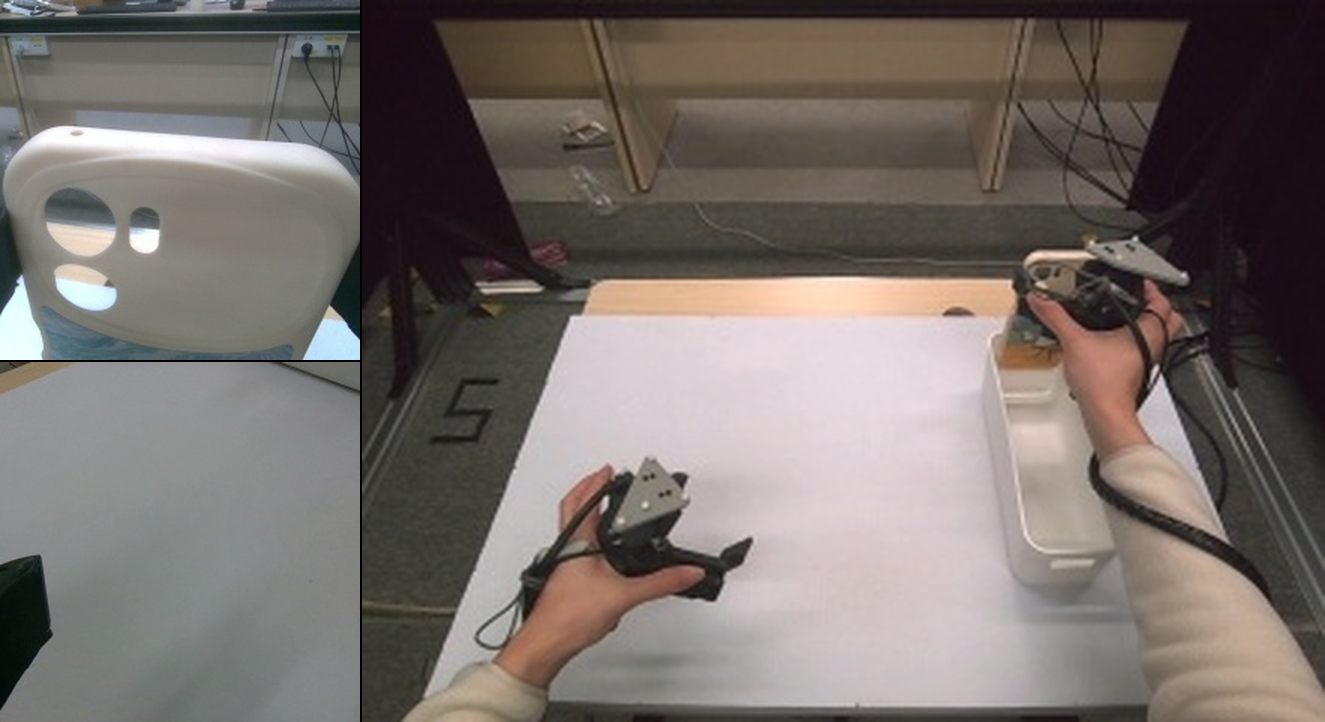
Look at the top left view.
estimated 3D distance, the cream phone case @ (188, 248) to the spot at pixel (359, 65): 1496 mm
estimated 3D distance, the spot at pixel (207, 249) to the spot at pixel (113, 315): 32 mm
estimated 3D distance, the spot at pixel (42, 261) to the spot at pixel (299, 336): 67 mm
estimated 3D distance, the spot at pixel (16, 105) to the spot at pixel (125, 165): 1726 mm
measured depth of the spot at pixel (42, 261): 80 mm
camera range to the cream phone case @ (188, 248): 77 mm
